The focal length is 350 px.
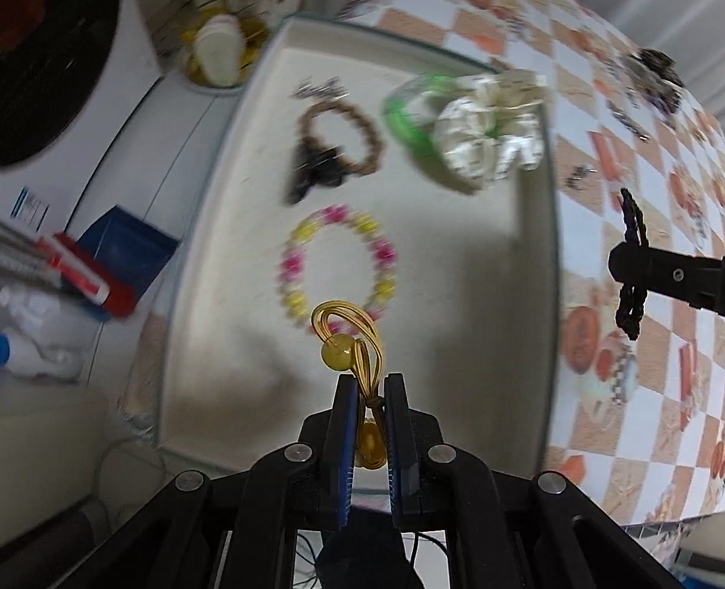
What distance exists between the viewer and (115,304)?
21.90 inches

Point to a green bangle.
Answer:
(401, 126)

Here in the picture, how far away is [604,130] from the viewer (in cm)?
28.7

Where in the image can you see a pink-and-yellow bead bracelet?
(340, 263)

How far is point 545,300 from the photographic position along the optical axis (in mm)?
199

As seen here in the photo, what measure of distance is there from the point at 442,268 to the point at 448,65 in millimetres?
162

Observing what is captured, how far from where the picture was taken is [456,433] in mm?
196

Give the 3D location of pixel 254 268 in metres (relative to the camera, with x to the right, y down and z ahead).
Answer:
(-0.060, -0.014, 0.191)

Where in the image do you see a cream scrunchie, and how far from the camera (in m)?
[488,131], 0.213 m

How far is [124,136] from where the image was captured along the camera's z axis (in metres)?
0.738

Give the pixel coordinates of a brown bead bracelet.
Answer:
[343,137]

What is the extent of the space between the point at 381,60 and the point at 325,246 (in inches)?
6.37

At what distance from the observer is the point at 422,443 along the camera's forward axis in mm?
85

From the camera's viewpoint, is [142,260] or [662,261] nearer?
[662,261]

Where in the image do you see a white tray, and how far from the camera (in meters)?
(454, 275), 0.213 meters

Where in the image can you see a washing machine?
(19,46)

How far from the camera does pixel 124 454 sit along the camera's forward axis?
61.7 cm

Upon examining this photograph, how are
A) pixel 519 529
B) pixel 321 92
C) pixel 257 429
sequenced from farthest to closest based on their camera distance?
pixel 321 92 → pixel 257 429 → pixel 519 529

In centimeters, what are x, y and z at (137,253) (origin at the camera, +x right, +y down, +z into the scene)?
(-53.0, -9.6, 70.4)

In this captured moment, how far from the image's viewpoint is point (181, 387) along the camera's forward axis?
6.63 inches

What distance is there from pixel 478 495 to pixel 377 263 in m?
0.155

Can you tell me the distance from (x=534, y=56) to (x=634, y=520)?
0.491 metres

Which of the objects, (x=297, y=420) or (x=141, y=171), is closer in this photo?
(x=297, y=420)
